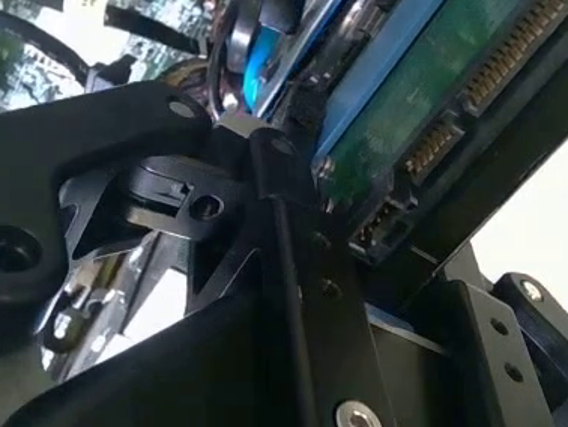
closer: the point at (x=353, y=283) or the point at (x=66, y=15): The point at (x=353, y=283).
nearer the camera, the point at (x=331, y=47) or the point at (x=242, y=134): The point at (x=242, y=134).
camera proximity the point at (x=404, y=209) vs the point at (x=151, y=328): The point at (x=404, y=209).
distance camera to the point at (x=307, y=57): 18 cm.
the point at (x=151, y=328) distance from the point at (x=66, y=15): 12 cm.
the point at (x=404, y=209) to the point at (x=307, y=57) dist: 9 cm.
